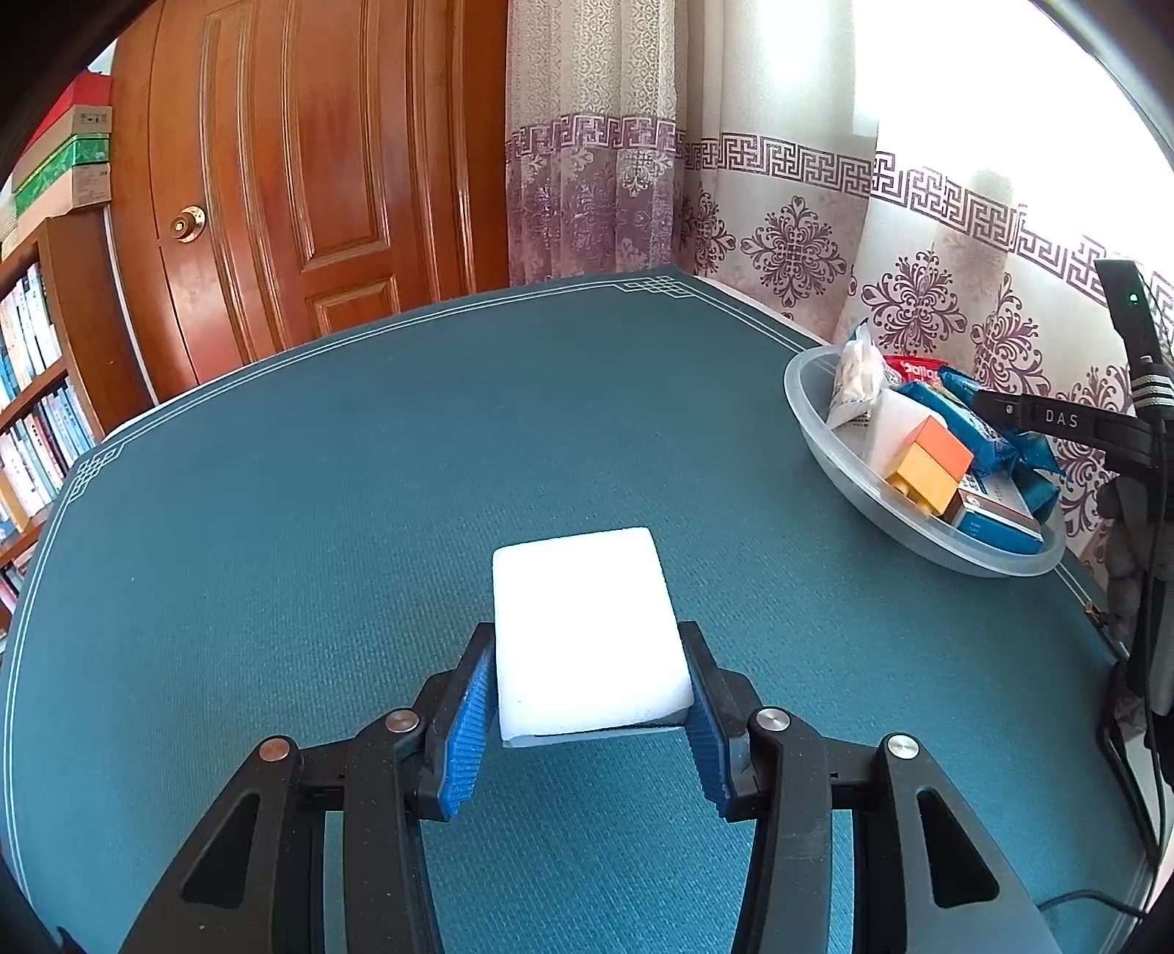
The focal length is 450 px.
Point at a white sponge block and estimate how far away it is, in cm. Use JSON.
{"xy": [587, 631], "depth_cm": 10.7}
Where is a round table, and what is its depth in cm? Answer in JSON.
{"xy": [367, 478], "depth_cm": 22.8}
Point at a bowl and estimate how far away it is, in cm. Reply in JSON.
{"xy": [830, 439], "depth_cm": 20.5}
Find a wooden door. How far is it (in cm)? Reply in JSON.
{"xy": [307, 183], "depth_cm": 54.6}
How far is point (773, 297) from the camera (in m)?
0.486
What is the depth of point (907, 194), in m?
0.239
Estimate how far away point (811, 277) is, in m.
0.463
